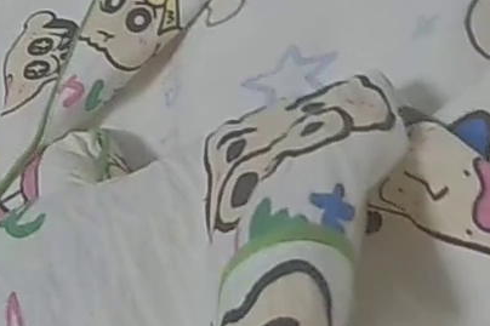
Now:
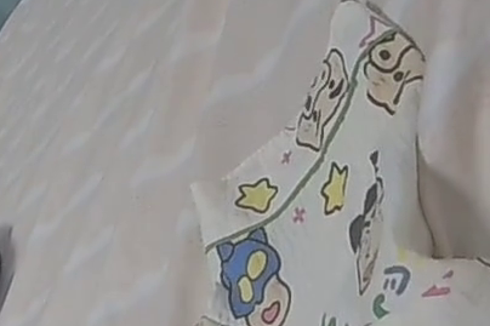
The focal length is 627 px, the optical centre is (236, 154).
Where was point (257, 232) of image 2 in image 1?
out of view
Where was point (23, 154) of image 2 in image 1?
out of view
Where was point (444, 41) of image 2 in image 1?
out of view
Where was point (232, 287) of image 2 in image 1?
out of view
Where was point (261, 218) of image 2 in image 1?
out of view
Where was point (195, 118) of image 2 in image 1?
out of view
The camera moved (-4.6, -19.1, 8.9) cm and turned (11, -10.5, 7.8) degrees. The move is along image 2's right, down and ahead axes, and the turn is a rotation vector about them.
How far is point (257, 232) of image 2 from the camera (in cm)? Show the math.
In image 1: out of view, so can't triangulate
Depth by eye ≈ 30.4 cm
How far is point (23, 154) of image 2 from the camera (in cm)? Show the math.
In image 1: out of view, so can't triangulate
Depth by eye ≈ 72.6 cm
